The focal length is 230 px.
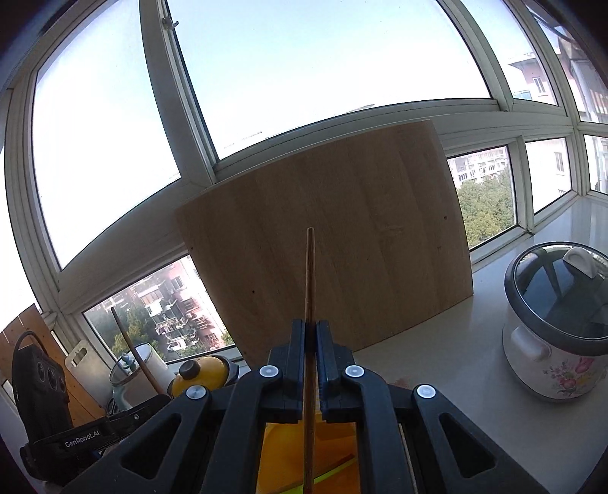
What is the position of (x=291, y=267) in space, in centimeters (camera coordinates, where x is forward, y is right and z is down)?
(42.2, -2.6, 0.7)

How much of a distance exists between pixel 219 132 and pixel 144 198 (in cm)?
22.5

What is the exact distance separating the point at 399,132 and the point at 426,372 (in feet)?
1.473

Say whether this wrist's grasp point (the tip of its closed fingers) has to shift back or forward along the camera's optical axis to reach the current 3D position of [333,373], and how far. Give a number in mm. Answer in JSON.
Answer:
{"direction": "back", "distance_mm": 51}

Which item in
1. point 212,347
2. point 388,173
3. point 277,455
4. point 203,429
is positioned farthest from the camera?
point 212,347

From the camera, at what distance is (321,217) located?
0.404 meters

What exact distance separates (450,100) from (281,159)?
0.513 meters

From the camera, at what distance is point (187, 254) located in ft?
1.591

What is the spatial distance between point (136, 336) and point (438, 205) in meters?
0.896

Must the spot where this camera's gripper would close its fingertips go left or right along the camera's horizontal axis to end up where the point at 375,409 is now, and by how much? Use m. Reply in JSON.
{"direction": "right", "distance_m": 0.019}

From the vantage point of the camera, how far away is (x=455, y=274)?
0.442 metres

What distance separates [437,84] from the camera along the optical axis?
0.421 meters

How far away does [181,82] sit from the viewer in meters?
0.343

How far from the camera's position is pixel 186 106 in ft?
1.175

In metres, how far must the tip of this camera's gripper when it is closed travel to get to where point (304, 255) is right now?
0.293

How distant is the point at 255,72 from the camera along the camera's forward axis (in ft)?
1.290

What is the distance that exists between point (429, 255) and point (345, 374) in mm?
427

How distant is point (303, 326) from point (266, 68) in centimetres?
56.4

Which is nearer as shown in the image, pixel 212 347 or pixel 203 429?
pixel 203 429

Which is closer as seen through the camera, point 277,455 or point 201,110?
point 277,455

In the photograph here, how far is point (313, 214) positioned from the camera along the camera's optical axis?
0.402 meters

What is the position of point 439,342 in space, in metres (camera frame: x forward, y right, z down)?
(0.392, 0.265, 0.158)

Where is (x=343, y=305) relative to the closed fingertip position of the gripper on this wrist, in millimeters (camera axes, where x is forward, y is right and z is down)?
(314, 72, 44)

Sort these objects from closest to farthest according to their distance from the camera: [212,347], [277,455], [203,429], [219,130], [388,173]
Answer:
[203,429] < [277,455] < [388,173] < [219,130] < [212,347]

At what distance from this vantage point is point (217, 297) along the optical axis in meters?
0.429

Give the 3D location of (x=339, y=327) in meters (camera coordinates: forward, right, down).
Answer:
(0.454, 0.067, 0.129)

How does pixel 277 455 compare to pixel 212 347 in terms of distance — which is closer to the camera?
pixel 277 455
